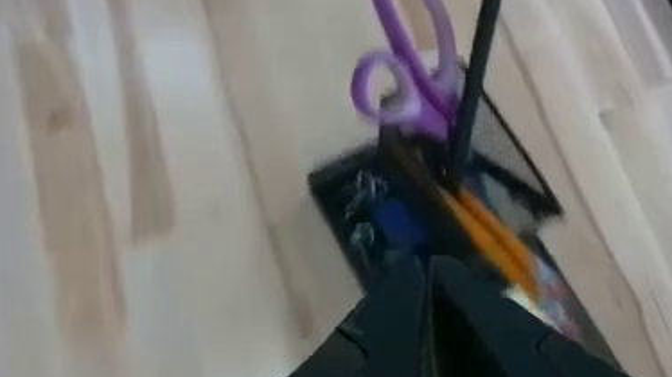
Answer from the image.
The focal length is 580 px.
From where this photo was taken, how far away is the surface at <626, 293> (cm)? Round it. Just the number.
38

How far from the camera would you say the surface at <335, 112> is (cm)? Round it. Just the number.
42

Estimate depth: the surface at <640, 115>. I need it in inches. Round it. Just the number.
16

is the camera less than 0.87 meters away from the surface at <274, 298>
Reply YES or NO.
YES

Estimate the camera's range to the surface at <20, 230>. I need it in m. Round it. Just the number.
0.40

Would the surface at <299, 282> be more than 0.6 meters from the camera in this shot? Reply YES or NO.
NO

